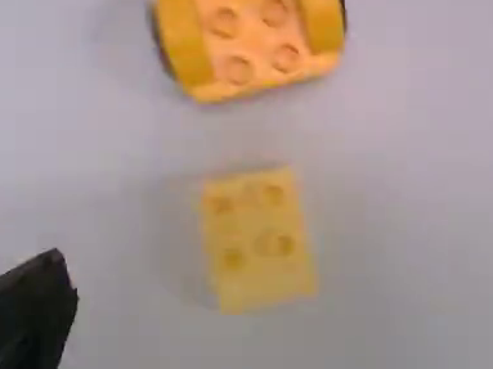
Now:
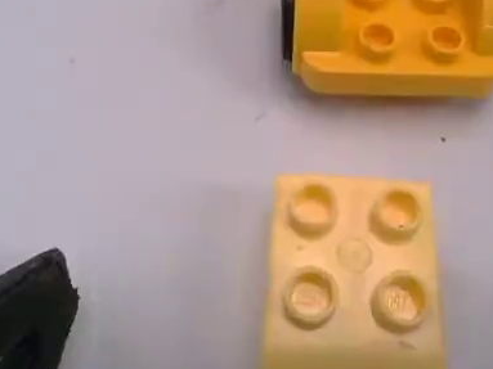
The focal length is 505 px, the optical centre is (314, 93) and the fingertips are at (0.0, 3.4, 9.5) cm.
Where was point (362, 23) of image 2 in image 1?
[225, 53]
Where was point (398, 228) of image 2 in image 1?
[275, 206]
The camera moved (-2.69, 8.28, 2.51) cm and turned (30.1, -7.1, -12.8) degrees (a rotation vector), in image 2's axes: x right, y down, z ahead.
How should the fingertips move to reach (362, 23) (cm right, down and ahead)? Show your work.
Match in image 1: (225, 53)
Lens distortion: small
Without the rotation = (225, 53) rotated by (-30.1, 7.1, 12.8) degrees = (264, 317)
Disparity in y = 317 - 23 = 294 px
Pixels from centre = 317 - 93 = 224 px
Depth = (focal length * move down - pixels from centre * move ahead) / disparity = (505 * 8.28 - 224 * 2.51) / 294 = (4181.4 - 562.24) / 294 = 3619.16 / 294 = 12.3 cm
Right of the camera = (x - centre x) * depth / focal length = (362 - 314) * 12.3 / 505 = 1.2 cm
Down from the camera = (y - centre y) * depth / focal length = (23 - 93) * 12.3 / 505 = -1.7 cm
Offset = (right, down, depth) - fingertips = (1.2, -1.7, 12.3) - (0.0, 3.4, 9.5) = (1.2, -5.1, 2.8) cm
Is that point where the fingertips would close? no
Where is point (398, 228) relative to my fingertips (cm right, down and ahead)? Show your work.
Match in image 1: (275, 206)
Lens distortion: small
Without the rotation = (275, 206) rotated by (-30.1, 7.1, 12.8) degrees = (268, 545)
Disparity in y = 545 - 228 = 317 px
Pixels from centre = 545 - 93 = 452 px
Depth = (focal length * move down - pixels from centre * move ahead) / disparity = (505 * 8.28 - 452 * 2.51) / 317 = (4181.4 - 1134.52) / 317 = 3046.88 / 317 = 9.6 cm
Right of the camera = (x - centre x) * depth / focal length = (398 - 314) * 9.6 / 505 = 1.6 cm
Down from the camera = (y - centre y) * depth / focal length = (228 - 93) * 9.6 / 505 = 2.6 cm
Offset = (right, down, depth) - fingertips = (1.6, 2.6, 9.6) - (0.0, 3.4, 9.5) = (1.6, -0.8, 0.1) cm
Is that point where the fingertips would close? maybe
